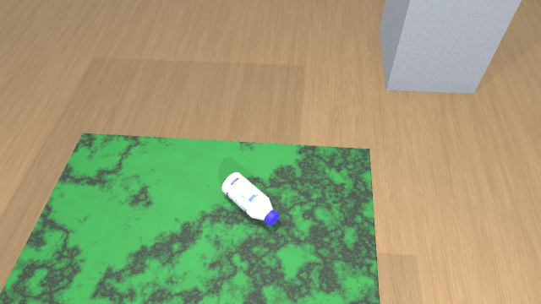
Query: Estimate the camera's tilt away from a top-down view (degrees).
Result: Approximately 38°
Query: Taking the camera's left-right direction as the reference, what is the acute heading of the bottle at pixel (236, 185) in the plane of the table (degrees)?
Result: Approximately 45°
